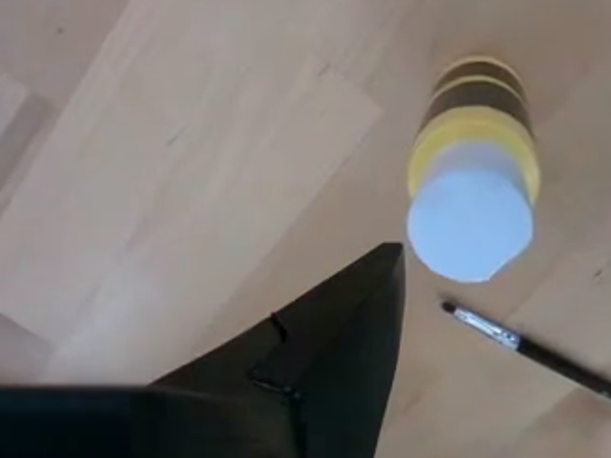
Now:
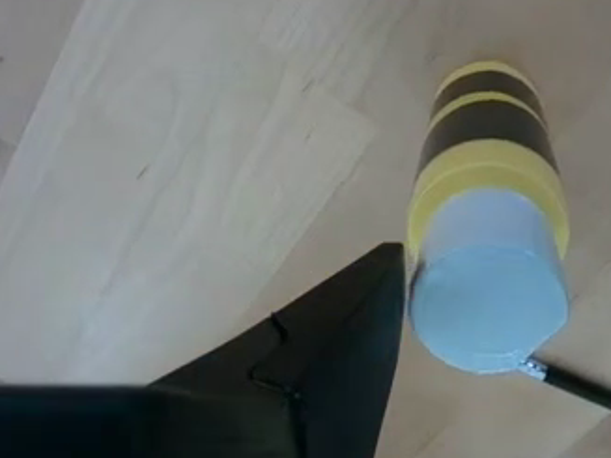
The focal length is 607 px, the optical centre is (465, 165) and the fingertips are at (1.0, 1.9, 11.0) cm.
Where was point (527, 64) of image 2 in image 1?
[515, 61]
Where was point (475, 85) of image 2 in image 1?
[471, 70]
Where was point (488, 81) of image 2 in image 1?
[482, 68]
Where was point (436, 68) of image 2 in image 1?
[436, 59]
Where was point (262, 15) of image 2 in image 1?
[288, 8]
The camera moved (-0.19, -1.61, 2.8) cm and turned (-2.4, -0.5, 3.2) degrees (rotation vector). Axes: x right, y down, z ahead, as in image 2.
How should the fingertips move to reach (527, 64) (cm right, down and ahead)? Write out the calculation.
Match in image 1: (515, 61)
Lens distortion: small
With the camera's turn undone = (515, 61) rotated by (2.4, 0.5, -3.2) degrees = (514, 32)
Parallax in y = 32 - 64 = -32 px
Pixels from centre = 32 - 165 = -133 px
Depth = (focal length · move down - pixels from centre · move ahead) / parallax = (607 · (-1.61) - (-133) · 2.8) / (-32) = (-977.27 - (-372.4)) / (-32) = -604.87 / (-32) = 18.9 cm
Right of the camera = (x - centre x) · depth / focal length = (527 - 465) · 18.9 / 607 = 1.9 cm
Down from the camera = (y - centre y) · depth / focal length = (64 - 165) · 18.9 / 607 = -3.1 cm
Offset = (right, down, depth) - fingertips = (1.9, -3.1, 18.9) - (1.0, 1.9, 11.0) = (0.9, -5.0, 7.9) cm
Between the fingers? no
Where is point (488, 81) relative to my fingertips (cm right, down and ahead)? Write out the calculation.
Match in image 1: (482, 68)
Lens distortion: small
With the camera's turn undone = (482, 68) rotated by (2.4, 0.5, -3.2) degrees = (481, 41)
Parallax in y = 41 - 81 = -40 px
Pixels from centre = 41 - 165 = -124 px
Depth = (focal length · move down - pixels from centre · move ahead) / parallax = (607 · (-1.61) - (-124) · 2.8) / (-40) = (-977.27 - (-347.2)) / (-40) = -630.07 / (-40) = 15.8 cm
Right of the camera = (x - centre x) · depth / focal length = (488 - 465) · 15.8 / 607 = 0.6 cm
Down from the camera = (y - centre y) · depth / focal length = (81 - 165) · 15.8 / 607 = -2.2 cm
Offset = (right, down, depth) - fingertips = (0.6, -2.2, 15.8) - (1.0, 1.9, 11.0) = (-0.4, -4.1, 4.8) cm
Between the fingers? no
